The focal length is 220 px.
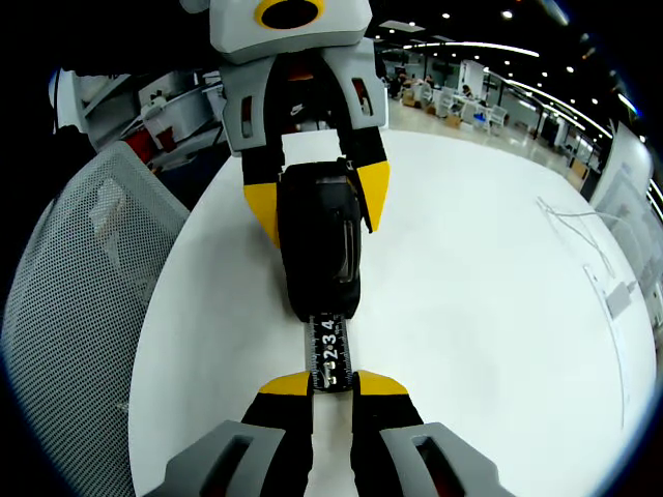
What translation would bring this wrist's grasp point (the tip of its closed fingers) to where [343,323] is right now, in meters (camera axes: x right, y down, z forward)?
(0.002, -0.024, 0.011)

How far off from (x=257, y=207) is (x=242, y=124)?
0.180ft

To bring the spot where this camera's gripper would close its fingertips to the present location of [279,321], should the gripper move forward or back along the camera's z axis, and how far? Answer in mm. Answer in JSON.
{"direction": "forward", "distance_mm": 24}

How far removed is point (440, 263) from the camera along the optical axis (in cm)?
17.4

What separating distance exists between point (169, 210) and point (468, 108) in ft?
14.327

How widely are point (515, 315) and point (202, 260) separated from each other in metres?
0.290

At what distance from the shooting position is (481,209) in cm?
22.7

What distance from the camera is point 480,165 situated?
33.1 cm

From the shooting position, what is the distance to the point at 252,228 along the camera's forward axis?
0.709ft

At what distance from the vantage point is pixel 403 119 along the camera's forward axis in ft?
8.674

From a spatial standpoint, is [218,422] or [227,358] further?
[227,358]

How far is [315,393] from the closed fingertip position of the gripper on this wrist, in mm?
25

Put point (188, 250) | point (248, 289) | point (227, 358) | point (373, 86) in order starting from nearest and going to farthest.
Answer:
1. point (373, 86)
2. point (227, 358)
3. point (248, 289)
4. point (188, 250)

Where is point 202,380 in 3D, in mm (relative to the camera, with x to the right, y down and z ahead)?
(-92, 81, 117)

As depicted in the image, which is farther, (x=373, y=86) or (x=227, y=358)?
(x=227, y=358)

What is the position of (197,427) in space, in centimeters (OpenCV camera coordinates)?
(-9.2, 10.9, 9.4)

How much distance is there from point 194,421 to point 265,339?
0.279 ft

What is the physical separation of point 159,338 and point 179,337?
0.025m

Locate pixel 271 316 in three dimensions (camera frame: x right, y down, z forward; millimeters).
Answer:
(-45, 38, 152)

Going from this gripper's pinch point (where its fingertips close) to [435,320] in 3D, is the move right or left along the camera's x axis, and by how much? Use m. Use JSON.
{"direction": "right", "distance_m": 0.069}

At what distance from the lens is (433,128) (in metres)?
2.431

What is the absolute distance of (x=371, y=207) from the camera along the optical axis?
13.3 cm

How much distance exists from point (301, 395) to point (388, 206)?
0.683ft

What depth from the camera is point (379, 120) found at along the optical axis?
4.23 inches

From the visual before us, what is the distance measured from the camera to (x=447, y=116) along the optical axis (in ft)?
9.085

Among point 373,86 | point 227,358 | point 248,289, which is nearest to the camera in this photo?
point 373,86
